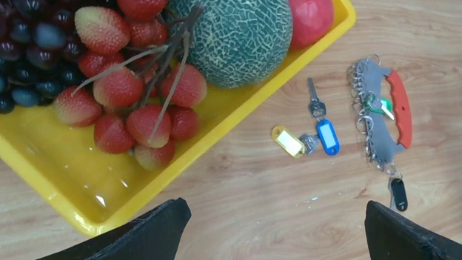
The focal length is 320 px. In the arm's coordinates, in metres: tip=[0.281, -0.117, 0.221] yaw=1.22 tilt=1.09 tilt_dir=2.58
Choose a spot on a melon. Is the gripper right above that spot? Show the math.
Melon: at (244, 25)
Going straight down, the gripper lands at: (197, 213)
Offset right in the picture ≈ 0.010 m
Offset up in the picture ≈ 0.151 m
Picture right, in the arm's axes = (cos(yaw), sin(yaw)) = (cos(1.22), sin(1.22)) = (0.344, 0.939)
Picture up, in the arm's axes = (-sin(yaw), cos(yaw)) = (-0.939, 0.344)
Move = offset right * picture right + offset up * picture up = 0.010 * (0.344, 0.939) + 0.151 * (-0.939, 0.344) = (-0.138, 0.061) m
Target = tip + move = (0.281, -0.117) + (-0.138, 0.061) = (0.143, -0.056) m
Distance to move = sqrt((-0.138)^2 + 0.061^2) = 0.151 m
Lined up (within 0.02 m)? 0.151 >= 0.02, so no
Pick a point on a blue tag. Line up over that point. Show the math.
Blue tag: at (327, 135)
Going straight down, the gripper lands at: (197, 213)
Offset right in the picture ≈ 0.160 m
Offset up in the picture ≈ 0.102 m
Picture right, in the arm's axes = (cos(yaw), sin(yaw)) = (cos(1.22), sin(1.22)) = (0.344, 0.939)
Picture up, in the arm's axes = (-sin(yaw), cos(yaw)) = (-0.939, 0.344)
Move = offset right * picture right + offset up * picture up = 0.160 * (0.344, 0.939) + 0.102 * (-0.939, 0.344) = (-0.041, 0.185) m
Target = tip + move = (0.281, -0.117) + (-0.041, 0.185) = (0.240, 0.068) m
Distance to move = sqrt((-0.041)^2 + 0.185^2) = 0.189 m
Lined up to begin with (within 0.02 m)? 0.189 >= 0.02, so no
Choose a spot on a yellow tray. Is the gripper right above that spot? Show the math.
Yellow tray: at (95, 186)
Going straight down, the gripper lands at: (197, 213)
Offset right in the picture ≈ -0.099 m
Offset up in the picture ≈ 0.023 m
Picture right, in the arm's axes = (cos(yaw), sin(yaw)) = (cos(1.22), sin(1.22)) = (0.344, 0.939)
Picture up, in the arm's axes = (-sin(yaw), cos(yaw)) = (-0.939, 0.344)
Move = offset right * picture right + offset up * picture up = -0.099 * (0.344, 0.939) + 0.023 * (-0.939, 0.344) = (-0.056, -0.085) m
Target = tip + move = (0.281, -0.117) + (-0.056, -0.085) = (0.225, -0.202) m
Distance to move = sqrt((-0.056)^2 + (-0.085)^2) = 0.102 m
Lined up (within 0.02 m)? 0.102 >= 0.02, so no
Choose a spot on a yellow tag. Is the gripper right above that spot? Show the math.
Yellow tag: at (286, 139)
Going straight down, the gripper lands at: (197, 213)
Offset right in the picture ≈ 0.101 m
Offset up in the picture ≈ 0.091 m
Picture right, in the arm's axes = (cos(yaw), sin(yaw)) = (cos(1.22), sin(1.22)) = (0.344, 0.939)
Picture up, in the arm's axes = (-sin(yaw), cos(yaw)) = (-0.939, 0.344)
Move = offset right * picture right + offset up * picture up = 0.101 * (0.344, 0.939) + 0.091 * (-0.939, 0.344) = (-0.051, 0.126) m
Target = tip + move = (0.281, -0.117) + (-0.051, 0.126) = (0.230, 0.009) m
Distance to move = sqrt((-0.051)^2 + 0.126^2) = 0.136 m
Lined up (within 0.02 m)? 0.136 >= 0.02, so no
